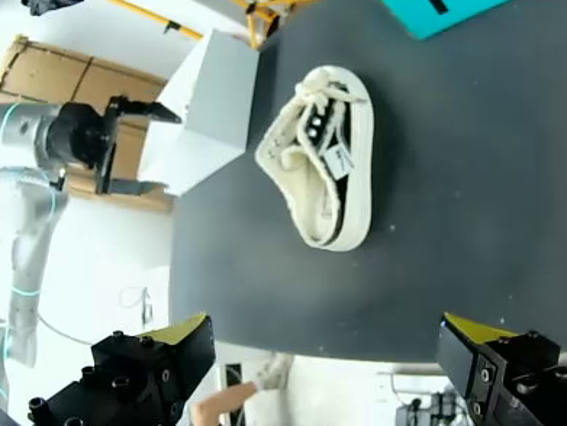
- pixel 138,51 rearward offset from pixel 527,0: 147.7 centimeters
